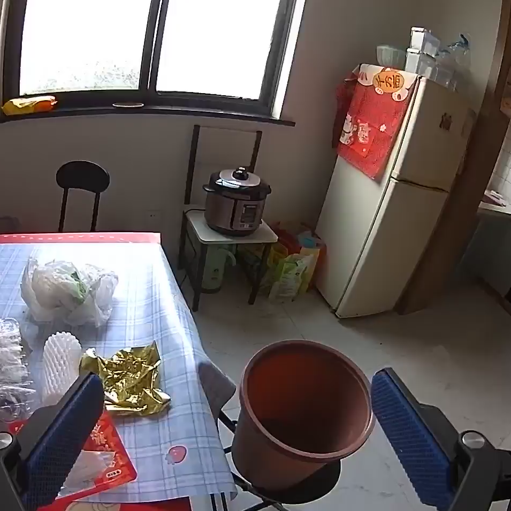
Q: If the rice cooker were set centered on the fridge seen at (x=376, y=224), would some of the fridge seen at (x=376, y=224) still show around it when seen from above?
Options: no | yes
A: yes
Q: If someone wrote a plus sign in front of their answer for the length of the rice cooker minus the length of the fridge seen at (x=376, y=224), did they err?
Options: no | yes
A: yes
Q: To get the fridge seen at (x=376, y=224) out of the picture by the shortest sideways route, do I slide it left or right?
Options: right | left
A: right
